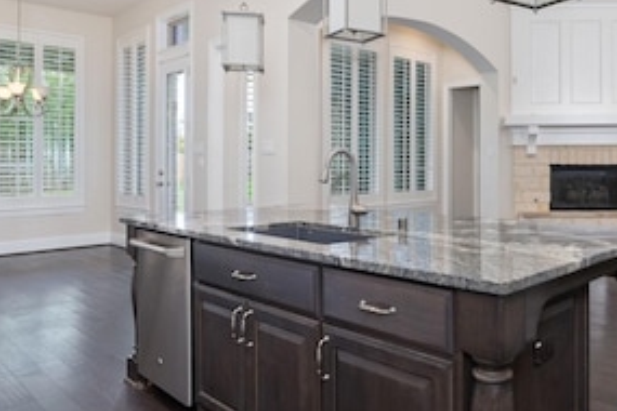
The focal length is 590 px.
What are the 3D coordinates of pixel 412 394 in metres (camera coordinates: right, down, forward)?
(0.30, 0.53, 1.65)

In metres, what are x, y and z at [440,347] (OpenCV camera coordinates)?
(0.36, 0.38, 1.55)

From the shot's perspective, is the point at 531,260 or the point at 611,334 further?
the point at 611,334

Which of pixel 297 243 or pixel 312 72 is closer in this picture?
pixel 297 243

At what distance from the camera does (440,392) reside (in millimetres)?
1570

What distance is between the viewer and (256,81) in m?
5.50

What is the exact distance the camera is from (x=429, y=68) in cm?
878

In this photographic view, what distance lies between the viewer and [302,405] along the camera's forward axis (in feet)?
6.81

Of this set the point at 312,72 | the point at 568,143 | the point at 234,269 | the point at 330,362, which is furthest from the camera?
the point at 568,143

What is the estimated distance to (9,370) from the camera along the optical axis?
3.62 metres

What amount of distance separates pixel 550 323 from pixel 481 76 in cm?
647

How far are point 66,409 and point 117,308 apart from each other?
6.21 ft

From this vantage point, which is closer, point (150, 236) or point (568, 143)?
point (150, 236)

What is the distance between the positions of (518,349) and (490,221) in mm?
1148

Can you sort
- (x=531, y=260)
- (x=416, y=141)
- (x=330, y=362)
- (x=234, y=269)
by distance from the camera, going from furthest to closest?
(x=416, y=141) → (x=234, y=269) → (x=330, y=362) → (x=531, y=260)

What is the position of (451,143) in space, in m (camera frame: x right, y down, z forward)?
(2.35, -1.01, 9.22)

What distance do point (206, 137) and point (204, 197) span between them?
25.9 inches

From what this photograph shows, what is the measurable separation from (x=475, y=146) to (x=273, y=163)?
18.2ft

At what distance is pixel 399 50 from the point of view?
8.23 metres

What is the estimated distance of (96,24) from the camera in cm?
834

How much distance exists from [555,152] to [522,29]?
5.45 ft

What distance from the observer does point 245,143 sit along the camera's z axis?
19.0ft

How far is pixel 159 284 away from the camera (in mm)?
3022
